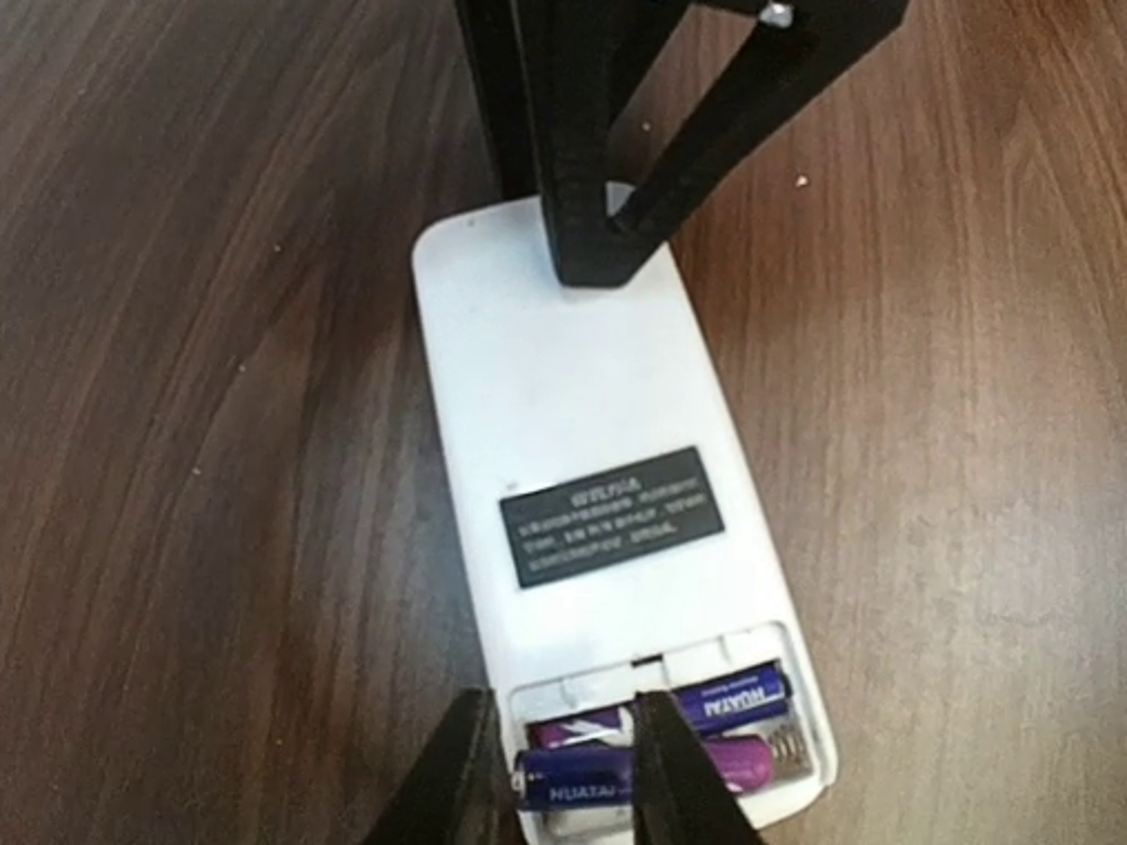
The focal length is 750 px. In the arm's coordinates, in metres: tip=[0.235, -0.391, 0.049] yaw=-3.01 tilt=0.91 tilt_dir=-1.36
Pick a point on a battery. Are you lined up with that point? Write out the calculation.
Battery: pixel (579, 777)
Where the gripper would land if lowered vertically: (578, 718)
Gap right in the image ≈ 0.001 m
Gap up in the image ≈ -0.009 m
Image right, in the arm's axes = (cos(yaw), sin(yaw)) = (cos(-3.01), sin(-3.01)) = (-0.991, -0.131)
Image up, in the arm's axes = (-sin(yaw), cos(yaw)) = (0.131, -0.991)
Move = gap right × image right + gap up × image up = 0.001 × (-0.991, -0.131) + (-0.009) × (0.131, -0.991) = (-0.002, 0.009) m
Goal = tip + move = (0.235, -0.391) + (-0.002, 0.009) = (0.233, -0.382) m
Length of the move = √((-0.002)² + 0.009²) = 0.009 m
Lined up (within 0.02 m)? 0.009 < 0.02, so yes
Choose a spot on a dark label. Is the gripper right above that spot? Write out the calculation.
Dark label: pixel (614, 517)
Where the gripper would land if lowered vertically: (578, 718)
Gap right in the image ≈ 0.007 m
Gap up in the image ≈ 0.035 m
Image right, in the arm's axes = (cos(yaw), sin(yaw)) = (cos(-3.01), sin(-3.01)) = (-0.991, -0.131)
Image up, in the arm's axes = (-sin(yaw), cos(yaw)) = (0.131, -0.991)
Move = gap right × image right + gap up × image up = 0.007 × (-0.991, -0.131) + 0.035 × (0.131, -0.991) = (-0.002, -0.036) m
Goal = tip + move = (0.235, -0.391) + (-0.002, -0.036) = (0.233, -0.427) m
Length of the move = √((-0.002)² + (-0.036)²) = 0.036 m
Lined up (within 0.02 m)? 0.036 ≥ 0.02, so no
